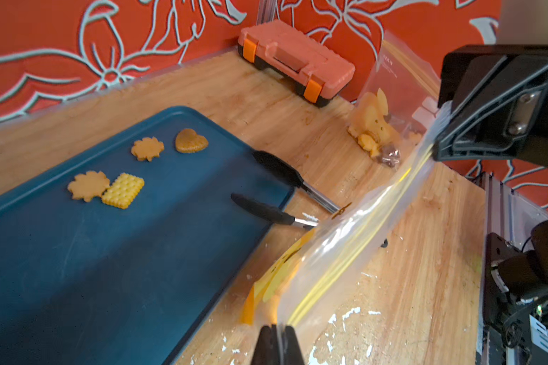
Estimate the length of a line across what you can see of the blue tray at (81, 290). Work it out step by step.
True size ~ 27.1 cm
Edge pixels: (8, 192), (194, 332)
Size in pixels = sqrt((194 - 8)**2 + (332 - 192)**2) = 233 px
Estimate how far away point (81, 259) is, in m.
0.27
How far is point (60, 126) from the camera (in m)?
0.36
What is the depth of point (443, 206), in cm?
49.1
